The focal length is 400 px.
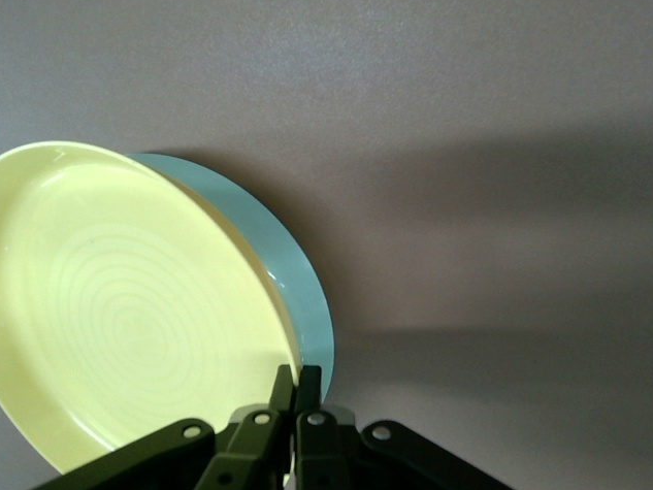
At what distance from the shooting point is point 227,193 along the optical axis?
6.84 inches

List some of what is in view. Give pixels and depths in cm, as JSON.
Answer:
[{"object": "green plate", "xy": [305, 296], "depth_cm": 17.7}]

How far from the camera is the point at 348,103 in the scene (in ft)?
0.504

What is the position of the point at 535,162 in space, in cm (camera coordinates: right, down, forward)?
(7.5, -3.0, 14.2)

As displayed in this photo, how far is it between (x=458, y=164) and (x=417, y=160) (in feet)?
0.050

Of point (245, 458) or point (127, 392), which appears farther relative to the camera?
point (127, 392)

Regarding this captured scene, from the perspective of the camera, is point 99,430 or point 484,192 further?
point 99,430

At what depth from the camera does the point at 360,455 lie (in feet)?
0.356

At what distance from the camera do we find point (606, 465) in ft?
0.561

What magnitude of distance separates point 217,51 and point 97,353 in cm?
15.8

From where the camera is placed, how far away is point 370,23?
0.143 m

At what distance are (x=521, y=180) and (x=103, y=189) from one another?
6.52 inches

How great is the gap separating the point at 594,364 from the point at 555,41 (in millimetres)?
123

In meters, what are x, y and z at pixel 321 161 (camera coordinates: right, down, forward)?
(-0.002, -0.034, 0.163)

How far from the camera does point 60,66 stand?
0.183 metres

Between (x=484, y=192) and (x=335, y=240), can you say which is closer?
(x=484, y=192)

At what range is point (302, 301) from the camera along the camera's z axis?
0.578ft

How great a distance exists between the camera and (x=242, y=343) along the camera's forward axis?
0.553 ft
